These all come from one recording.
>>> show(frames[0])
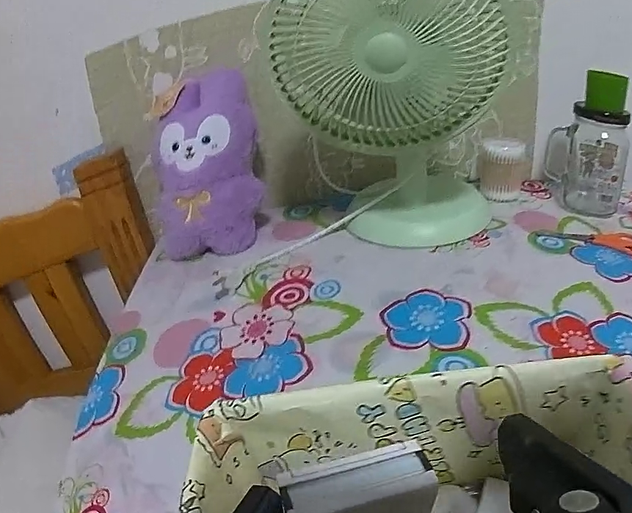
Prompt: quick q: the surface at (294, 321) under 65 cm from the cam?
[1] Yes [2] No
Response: [1]

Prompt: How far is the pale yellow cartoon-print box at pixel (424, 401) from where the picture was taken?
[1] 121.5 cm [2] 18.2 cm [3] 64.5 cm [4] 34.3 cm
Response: [2]

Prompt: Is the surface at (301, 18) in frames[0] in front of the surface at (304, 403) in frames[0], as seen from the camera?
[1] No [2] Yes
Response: [1]

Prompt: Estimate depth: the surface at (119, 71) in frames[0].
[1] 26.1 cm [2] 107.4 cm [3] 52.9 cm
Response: [3]

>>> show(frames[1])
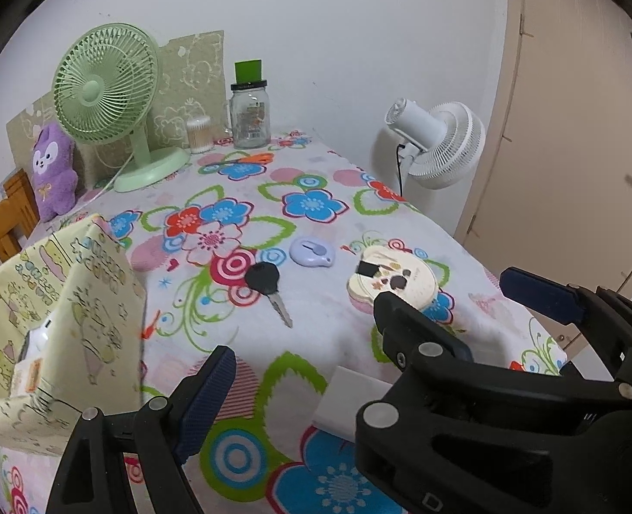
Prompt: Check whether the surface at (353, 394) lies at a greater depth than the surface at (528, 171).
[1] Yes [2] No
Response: [2]

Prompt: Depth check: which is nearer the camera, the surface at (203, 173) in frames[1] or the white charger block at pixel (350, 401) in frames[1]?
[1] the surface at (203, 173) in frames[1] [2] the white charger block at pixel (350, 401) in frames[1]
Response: [2]

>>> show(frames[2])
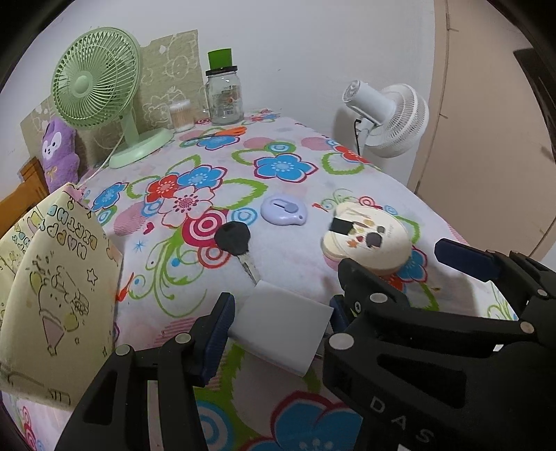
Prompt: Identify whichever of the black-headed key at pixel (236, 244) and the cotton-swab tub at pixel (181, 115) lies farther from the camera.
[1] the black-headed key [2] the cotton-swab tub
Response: [2]

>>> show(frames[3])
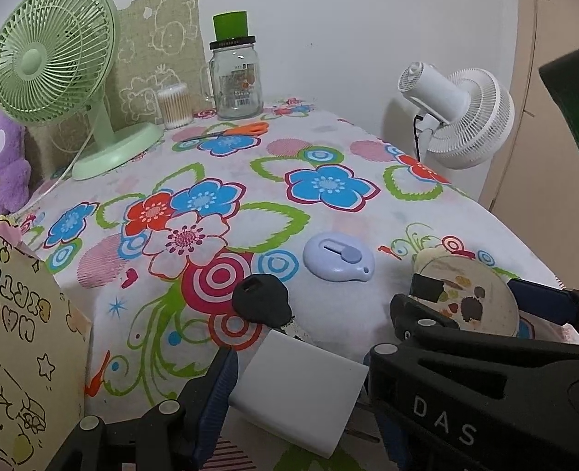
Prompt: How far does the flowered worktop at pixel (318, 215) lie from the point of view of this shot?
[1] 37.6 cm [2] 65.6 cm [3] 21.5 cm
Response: [3]

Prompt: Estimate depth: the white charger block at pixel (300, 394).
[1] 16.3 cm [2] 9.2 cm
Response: [2]

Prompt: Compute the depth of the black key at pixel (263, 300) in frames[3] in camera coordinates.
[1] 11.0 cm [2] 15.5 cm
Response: [2]

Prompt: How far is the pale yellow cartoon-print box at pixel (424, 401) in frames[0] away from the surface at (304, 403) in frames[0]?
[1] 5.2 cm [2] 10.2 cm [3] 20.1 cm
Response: [1]

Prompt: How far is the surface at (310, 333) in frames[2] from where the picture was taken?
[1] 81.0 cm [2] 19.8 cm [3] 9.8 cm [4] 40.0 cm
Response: [3]

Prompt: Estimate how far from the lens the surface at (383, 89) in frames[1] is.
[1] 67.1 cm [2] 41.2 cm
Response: [1]

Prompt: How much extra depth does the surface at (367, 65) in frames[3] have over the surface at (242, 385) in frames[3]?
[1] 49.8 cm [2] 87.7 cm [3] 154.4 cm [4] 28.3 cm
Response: [1]

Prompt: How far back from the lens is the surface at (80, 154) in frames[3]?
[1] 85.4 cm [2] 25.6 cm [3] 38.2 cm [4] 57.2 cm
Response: [3]

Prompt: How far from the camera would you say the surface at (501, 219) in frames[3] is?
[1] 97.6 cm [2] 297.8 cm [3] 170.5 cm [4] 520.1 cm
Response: [1]

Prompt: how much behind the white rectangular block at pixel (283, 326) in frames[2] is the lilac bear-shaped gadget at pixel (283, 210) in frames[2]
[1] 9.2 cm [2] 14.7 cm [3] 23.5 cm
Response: [1]

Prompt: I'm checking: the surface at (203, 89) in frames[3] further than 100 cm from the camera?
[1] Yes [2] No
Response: [2]

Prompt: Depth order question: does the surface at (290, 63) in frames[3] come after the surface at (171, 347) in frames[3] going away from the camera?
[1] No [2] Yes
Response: [2]

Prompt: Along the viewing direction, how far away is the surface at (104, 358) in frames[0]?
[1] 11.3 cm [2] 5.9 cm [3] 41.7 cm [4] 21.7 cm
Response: [3]

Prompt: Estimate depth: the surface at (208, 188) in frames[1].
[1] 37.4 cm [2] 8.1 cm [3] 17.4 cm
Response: [1]

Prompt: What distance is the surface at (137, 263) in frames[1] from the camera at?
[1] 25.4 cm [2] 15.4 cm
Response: [1]

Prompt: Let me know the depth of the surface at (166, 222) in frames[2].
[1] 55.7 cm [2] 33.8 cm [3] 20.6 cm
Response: [3]

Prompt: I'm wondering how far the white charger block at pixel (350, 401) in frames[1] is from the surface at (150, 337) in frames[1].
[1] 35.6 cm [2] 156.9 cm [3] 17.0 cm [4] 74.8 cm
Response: [3]

